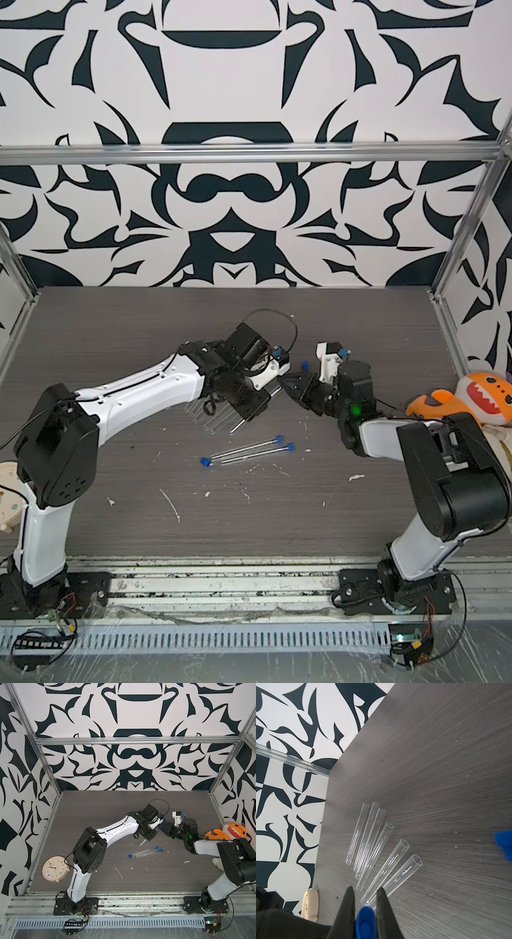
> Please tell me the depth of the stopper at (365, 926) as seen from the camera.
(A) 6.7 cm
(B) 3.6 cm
(A)
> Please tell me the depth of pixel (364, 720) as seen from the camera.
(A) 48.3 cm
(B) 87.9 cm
(A)
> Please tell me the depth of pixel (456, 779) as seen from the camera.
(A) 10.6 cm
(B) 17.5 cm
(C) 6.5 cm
(B)
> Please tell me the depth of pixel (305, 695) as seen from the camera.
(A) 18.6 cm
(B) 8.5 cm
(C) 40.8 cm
(C)
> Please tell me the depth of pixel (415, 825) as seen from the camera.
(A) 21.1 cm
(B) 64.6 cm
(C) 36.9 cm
(A)
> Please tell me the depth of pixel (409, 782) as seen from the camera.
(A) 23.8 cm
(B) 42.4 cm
(A)
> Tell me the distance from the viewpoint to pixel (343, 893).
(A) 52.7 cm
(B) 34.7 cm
(B)
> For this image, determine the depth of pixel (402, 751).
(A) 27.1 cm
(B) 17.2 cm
(A)
